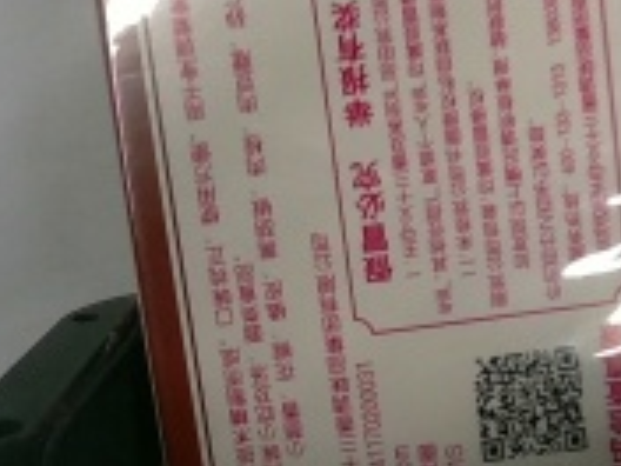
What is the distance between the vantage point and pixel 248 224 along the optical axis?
7.1cm

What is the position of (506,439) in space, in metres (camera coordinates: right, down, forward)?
(0.019, 0.020, 0.071)

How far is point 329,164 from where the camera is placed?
0.233 ft

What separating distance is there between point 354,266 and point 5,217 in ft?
0.19

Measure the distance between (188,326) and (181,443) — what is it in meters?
0.01

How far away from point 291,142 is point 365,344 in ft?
0.07

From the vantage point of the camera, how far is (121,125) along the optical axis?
72 millimetres

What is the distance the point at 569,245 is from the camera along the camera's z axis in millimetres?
70

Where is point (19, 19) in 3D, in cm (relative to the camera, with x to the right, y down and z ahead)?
(-3.9, -2.8, 10.7)

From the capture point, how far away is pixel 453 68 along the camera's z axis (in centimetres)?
7.0

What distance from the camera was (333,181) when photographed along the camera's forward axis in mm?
71

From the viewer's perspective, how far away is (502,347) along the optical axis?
71 millimetres

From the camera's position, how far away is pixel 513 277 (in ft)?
0.23

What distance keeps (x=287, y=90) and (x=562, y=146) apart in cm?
2.6

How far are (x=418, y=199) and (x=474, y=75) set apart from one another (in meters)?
0.01

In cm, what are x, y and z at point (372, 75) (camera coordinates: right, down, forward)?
(0.6, -1.4, 7.1)

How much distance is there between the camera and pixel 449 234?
71 mm

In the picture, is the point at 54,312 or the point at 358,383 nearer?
the point at 358,383

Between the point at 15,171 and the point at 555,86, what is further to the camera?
the point at 15,171

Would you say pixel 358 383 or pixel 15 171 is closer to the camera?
pixel 358 383
